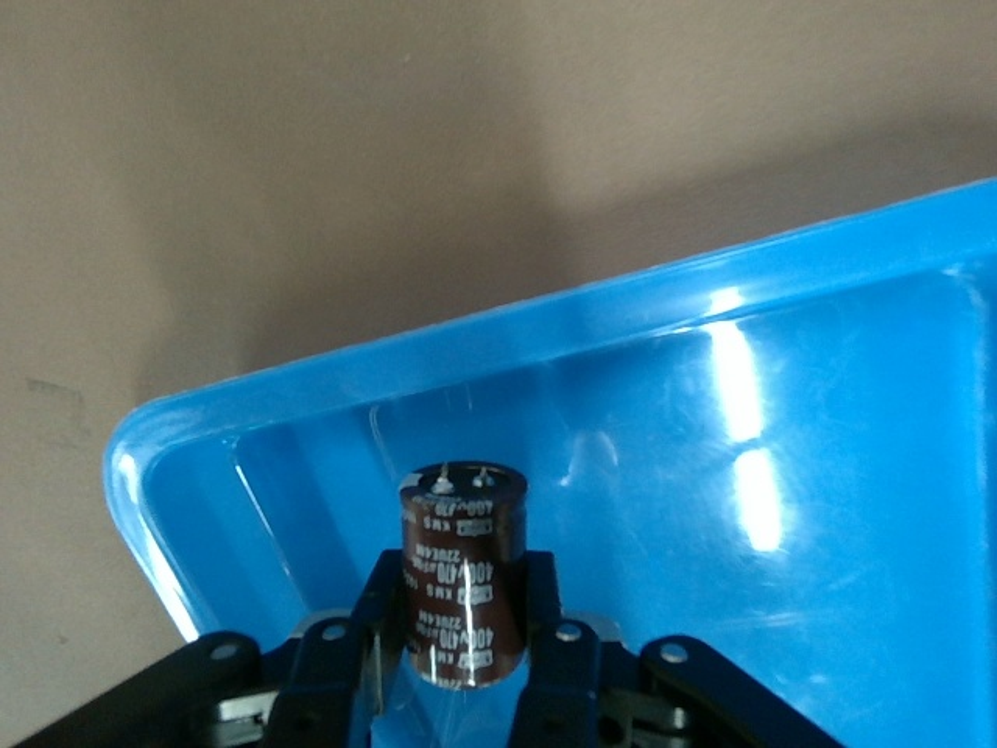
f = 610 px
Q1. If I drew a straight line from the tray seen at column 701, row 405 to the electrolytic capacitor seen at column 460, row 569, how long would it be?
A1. ~0.079 m

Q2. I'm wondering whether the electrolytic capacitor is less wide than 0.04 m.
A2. yes

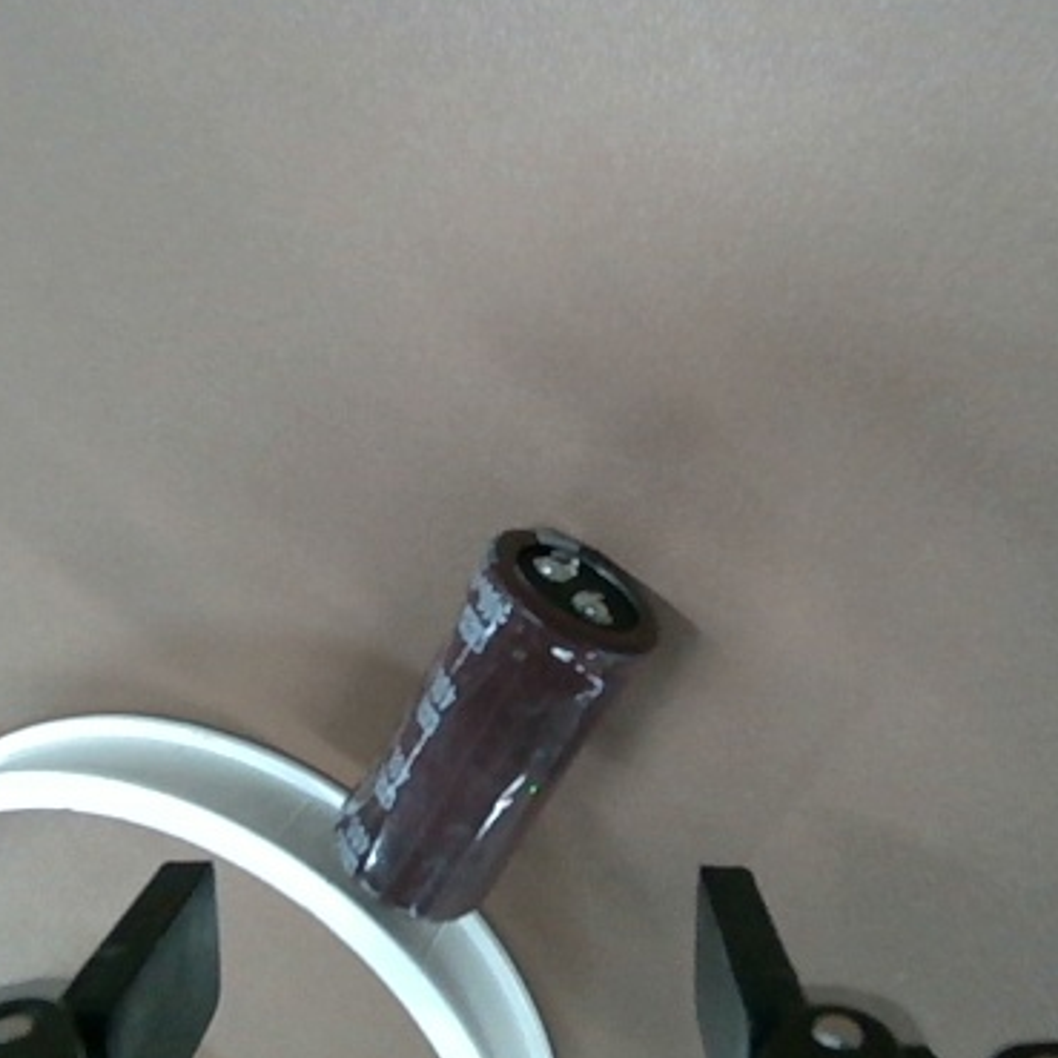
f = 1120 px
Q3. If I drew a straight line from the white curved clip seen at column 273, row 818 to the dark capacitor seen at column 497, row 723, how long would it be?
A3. ~0.056 m

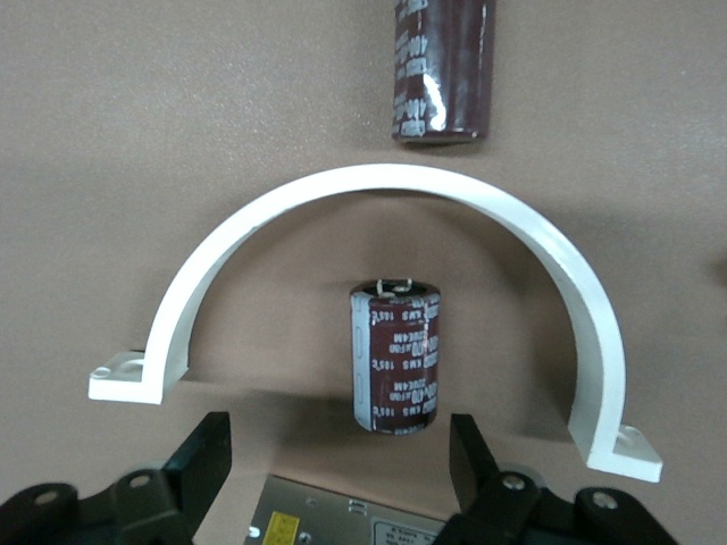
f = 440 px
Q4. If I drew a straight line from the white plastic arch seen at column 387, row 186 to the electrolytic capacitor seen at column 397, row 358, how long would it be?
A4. ~0.053 m

